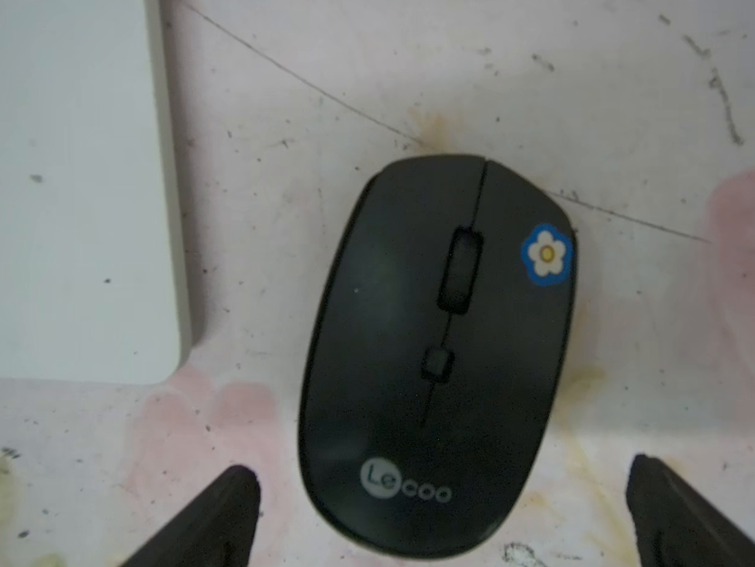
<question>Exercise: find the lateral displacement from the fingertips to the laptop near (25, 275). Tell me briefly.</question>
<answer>Around 10.9 cm left.</answer>
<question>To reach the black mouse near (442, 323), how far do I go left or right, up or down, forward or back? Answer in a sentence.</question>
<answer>The black mouse near (442, 323) is 0.0 cm right, 3.3 cm up and 1.2 cm forward.</answer>
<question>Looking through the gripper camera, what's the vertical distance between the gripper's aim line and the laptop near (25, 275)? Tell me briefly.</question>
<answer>Approximately 3.5 cm up.</answer>
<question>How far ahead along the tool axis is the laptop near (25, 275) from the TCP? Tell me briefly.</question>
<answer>2.9 cm along the approach axis.</answer>
